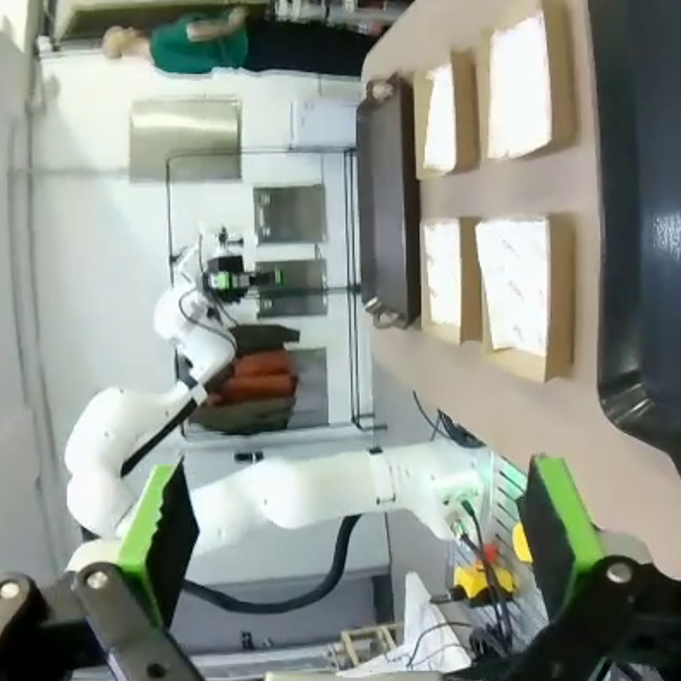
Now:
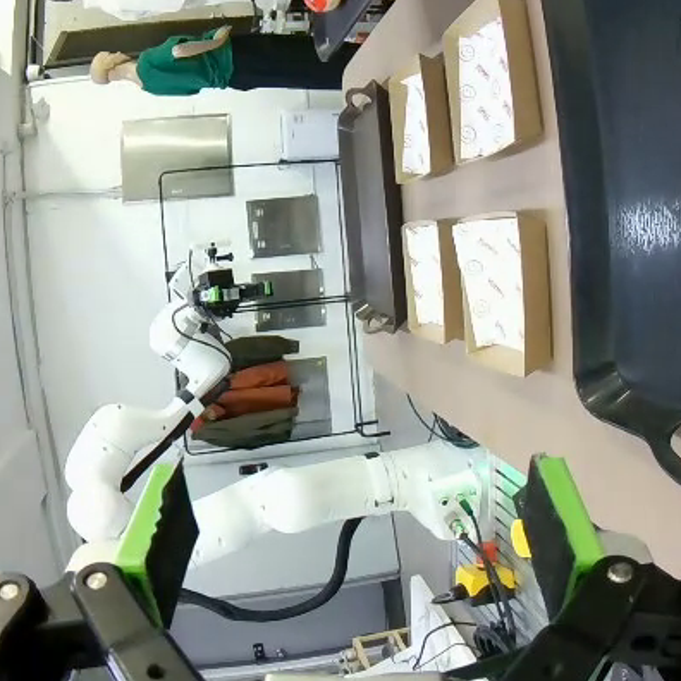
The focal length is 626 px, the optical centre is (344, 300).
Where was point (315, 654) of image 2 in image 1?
[302, 645]
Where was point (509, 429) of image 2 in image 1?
[523, 434]
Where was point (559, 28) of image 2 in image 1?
[601, 31]
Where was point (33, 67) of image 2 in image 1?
[45, 40]
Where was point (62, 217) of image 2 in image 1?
[68, 195]
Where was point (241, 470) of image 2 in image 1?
[236, 457]
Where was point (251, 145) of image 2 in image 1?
[261, 131]
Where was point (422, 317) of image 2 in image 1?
[436, 315]
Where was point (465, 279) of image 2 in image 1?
[485, 280]
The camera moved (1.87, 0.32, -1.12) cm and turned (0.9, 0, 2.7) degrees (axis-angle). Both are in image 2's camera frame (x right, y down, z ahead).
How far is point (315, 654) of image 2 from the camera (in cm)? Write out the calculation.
In image 1: (302, 645)
Lens distortion: too large to triangulate
Estimated depth ≈ 445.2 cm
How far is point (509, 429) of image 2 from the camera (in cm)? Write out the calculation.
In image 1: (523, 434)
Lens distortion: too large to triangulate
Estimated depth ≈ 62.5 cm
